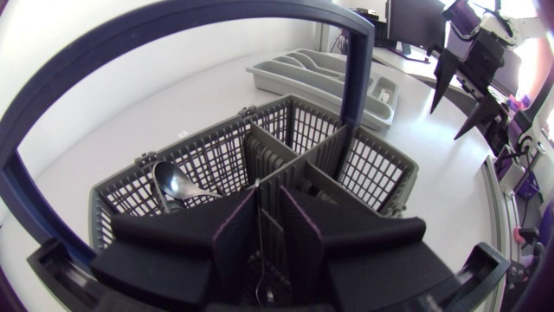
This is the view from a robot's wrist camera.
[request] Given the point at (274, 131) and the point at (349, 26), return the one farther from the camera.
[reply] the point at (274, 131)
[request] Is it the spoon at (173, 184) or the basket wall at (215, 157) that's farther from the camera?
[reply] the basket wall
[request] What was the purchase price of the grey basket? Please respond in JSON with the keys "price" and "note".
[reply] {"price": null, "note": "The price cannot be determined from the photo."}
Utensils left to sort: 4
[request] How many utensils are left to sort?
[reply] 4 utensils
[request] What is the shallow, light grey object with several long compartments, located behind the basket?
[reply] A cutlery tray
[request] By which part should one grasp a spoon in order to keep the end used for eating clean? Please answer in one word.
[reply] Handle
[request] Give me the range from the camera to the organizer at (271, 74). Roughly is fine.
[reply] roughly 43 cm
